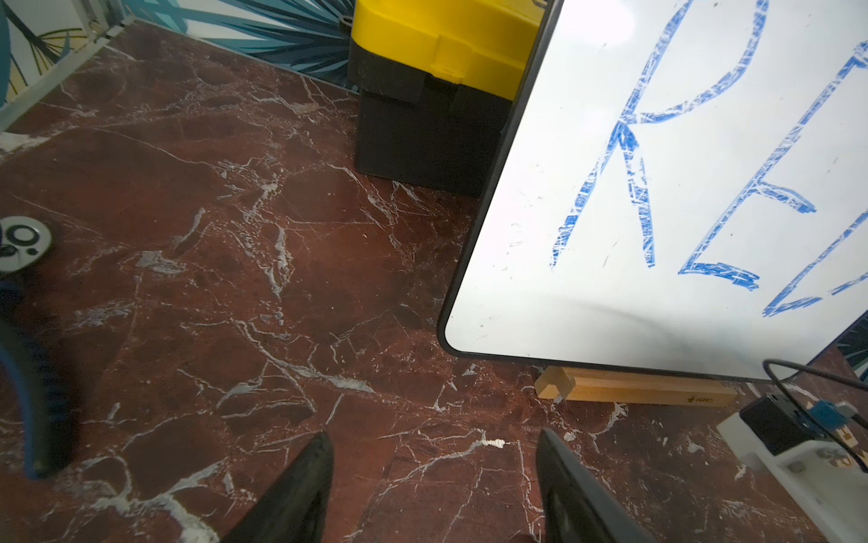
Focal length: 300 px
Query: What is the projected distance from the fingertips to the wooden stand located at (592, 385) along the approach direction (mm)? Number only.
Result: 111
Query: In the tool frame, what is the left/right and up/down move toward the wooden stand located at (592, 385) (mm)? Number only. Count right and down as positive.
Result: 124, 94
